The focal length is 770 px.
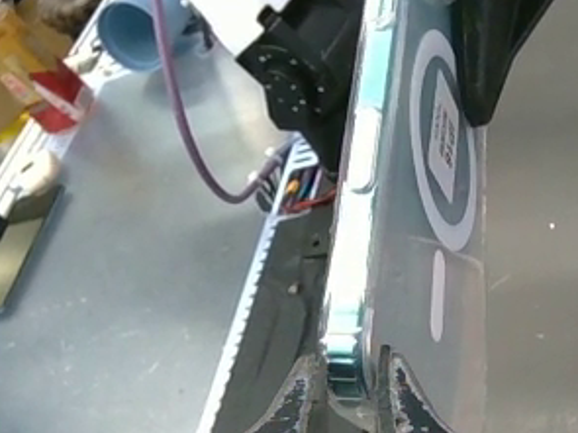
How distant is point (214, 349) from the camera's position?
564 millimetres

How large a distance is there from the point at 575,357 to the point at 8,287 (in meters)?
0.558

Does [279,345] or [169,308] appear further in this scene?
[169,308]

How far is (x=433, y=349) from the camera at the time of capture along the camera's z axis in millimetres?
179

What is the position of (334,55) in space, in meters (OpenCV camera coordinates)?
(0.030, -0.104, 0.508)

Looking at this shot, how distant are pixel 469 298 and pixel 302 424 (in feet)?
0.376

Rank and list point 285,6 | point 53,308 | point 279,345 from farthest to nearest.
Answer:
point 53,308 > point 279,345 > point 285,6

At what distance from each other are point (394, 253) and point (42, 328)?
1.961 ft

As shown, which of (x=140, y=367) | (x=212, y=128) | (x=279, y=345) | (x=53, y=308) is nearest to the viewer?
(x=279, y=345)

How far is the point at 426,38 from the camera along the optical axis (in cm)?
18.8

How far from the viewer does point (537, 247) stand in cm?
46.6

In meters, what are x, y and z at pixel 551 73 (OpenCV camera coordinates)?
(0.198, -0.108, 0.569)

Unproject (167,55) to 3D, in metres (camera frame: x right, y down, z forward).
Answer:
(-0.076, -0.101, 0.507)

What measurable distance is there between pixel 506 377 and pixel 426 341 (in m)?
0.267

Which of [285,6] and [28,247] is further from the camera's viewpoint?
[28,247]

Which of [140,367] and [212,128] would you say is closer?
[140,367]

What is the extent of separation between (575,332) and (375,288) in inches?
11.91

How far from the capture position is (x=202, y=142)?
30.49 inches

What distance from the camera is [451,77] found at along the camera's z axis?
0.674ft

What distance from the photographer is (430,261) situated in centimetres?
18.0

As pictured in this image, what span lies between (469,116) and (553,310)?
0.830 ft

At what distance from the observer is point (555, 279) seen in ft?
1.453

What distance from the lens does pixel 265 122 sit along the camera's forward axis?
735mm
